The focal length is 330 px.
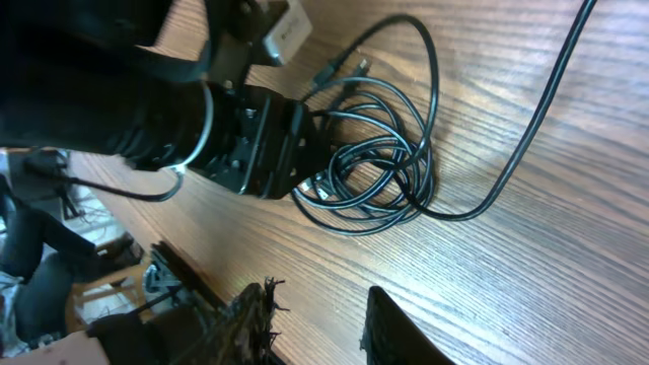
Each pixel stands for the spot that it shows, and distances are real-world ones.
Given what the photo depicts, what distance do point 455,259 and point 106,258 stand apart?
195.2cm

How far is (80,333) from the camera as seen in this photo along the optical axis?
0.332 m

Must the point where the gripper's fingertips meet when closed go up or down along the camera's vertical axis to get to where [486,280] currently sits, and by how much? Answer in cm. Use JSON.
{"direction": "down", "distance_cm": 3.8}

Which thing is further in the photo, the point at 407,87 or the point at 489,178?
the point at 407,87

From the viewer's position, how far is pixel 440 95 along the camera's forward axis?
23.7 cm

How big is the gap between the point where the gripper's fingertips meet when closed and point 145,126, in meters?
0.127

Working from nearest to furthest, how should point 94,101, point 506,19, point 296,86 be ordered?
point 94,101 < point 506,19 < point 296,86

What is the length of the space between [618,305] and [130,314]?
18.03 inches

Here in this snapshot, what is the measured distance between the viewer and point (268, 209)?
1.217 feet

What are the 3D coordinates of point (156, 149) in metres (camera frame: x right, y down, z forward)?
(-0.088, -0.017, 0.175)

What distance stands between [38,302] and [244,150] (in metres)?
1.758

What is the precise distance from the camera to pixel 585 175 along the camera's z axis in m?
0.194

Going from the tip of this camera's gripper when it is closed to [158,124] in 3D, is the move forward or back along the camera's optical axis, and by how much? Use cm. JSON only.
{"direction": "forward", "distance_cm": 7.3}

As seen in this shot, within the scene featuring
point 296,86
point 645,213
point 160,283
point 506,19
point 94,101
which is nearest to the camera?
point 94,101

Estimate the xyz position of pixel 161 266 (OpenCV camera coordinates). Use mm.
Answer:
(-247, 132, 505)

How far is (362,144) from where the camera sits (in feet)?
0.889

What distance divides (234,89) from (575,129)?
0.684 ft

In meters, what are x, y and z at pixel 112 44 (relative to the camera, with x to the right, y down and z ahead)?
(-0.092, -0.060, 0.142)

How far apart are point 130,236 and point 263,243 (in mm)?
378

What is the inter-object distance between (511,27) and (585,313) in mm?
186

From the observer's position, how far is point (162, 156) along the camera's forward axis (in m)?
0.182

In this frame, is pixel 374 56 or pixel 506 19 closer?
pixel 506 19

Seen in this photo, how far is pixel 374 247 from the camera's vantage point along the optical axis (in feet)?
0.964

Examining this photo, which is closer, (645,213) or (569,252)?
(645,213)

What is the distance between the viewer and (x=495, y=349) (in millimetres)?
244

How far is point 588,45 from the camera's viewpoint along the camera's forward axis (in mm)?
184

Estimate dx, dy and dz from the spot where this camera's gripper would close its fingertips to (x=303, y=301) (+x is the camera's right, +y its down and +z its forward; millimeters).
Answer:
(-20, 98, 267)
